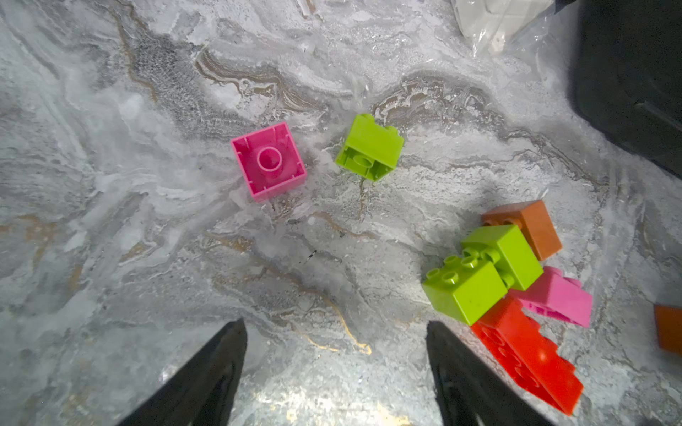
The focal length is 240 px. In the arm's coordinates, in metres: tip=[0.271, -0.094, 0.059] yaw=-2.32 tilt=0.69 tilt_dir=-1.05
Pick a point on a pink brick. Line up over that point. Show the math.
Pink brick: at (268, 158)
Where the gripper would land: (316, 307)
Offset right in the image ≈ -0.030 m
Offset up in the image ≈ 0.080 m
Image right, in the arm's axes = (cos(yaw), sin(yaw)) = (cos(-2.32), sin(-2.32)) = (-0.681, -0.732)
Image up, in the arm's axes = (-sin(yaw), cos(yaw)) = (0.732, -0.681)
Move = offset right · image right + offset up · image up = -0.030 · (-0.681, -0.732) + 0.080 · (0.732, -0.681) = (0.079, -0.033) m
New position = tip + move = (0.271, -0.094) + (0.079, -0.033) = (0.350, -0.127) m
Distance to move = √(0.079² + (-0.033)²) = 0.086 m
Lined up before the move (within 0.02 m)? 0.086 ≥ 0.02, so no
